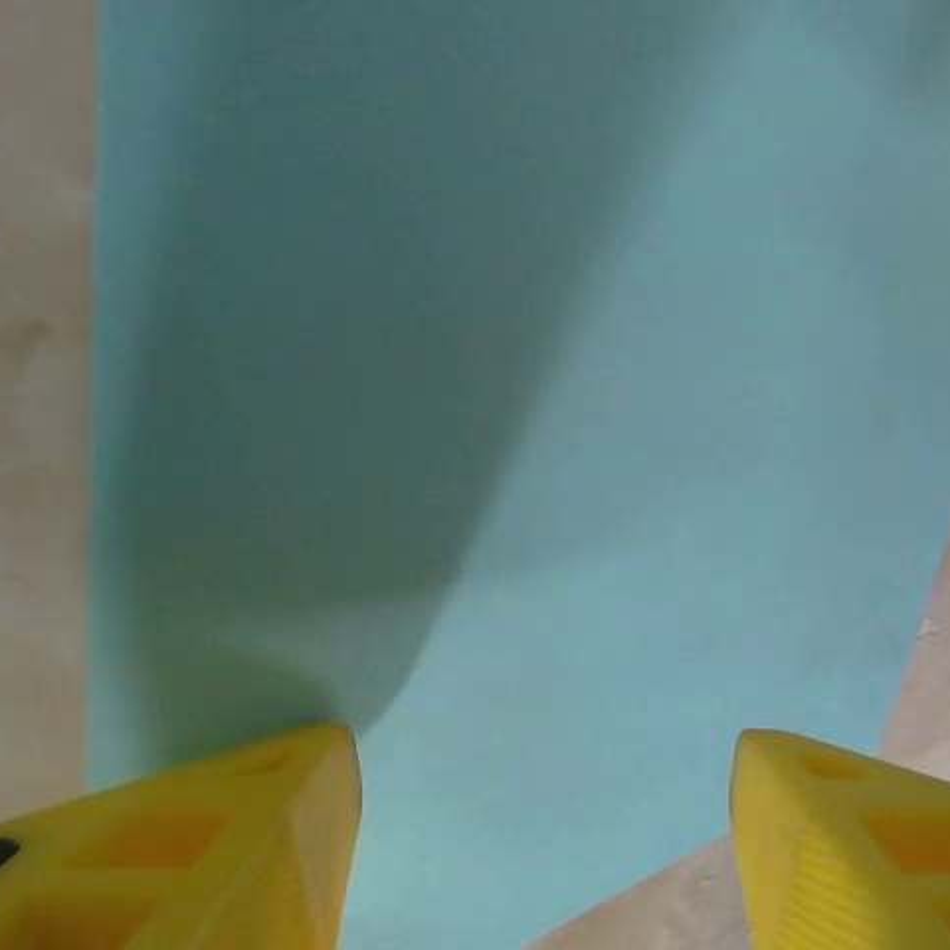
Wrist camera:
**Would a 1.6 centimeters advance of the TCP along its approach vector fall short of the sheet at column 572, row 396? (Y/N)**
Y

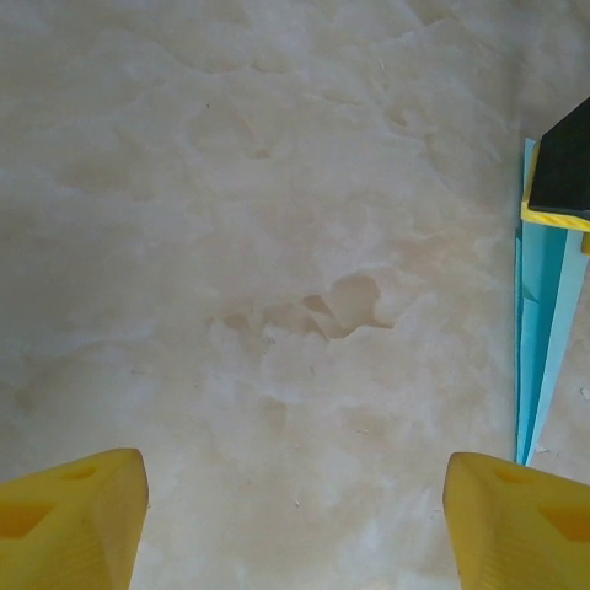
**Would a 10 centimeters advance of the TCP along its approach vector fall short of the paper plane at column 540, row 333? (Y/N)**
Y

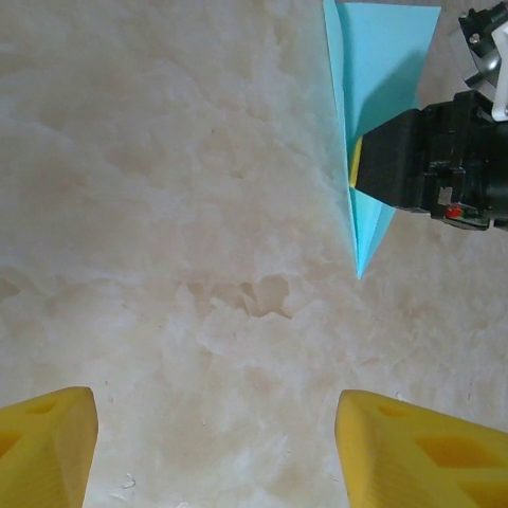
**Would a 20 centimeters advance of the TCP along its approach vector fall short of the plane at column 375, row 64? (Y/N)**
Y

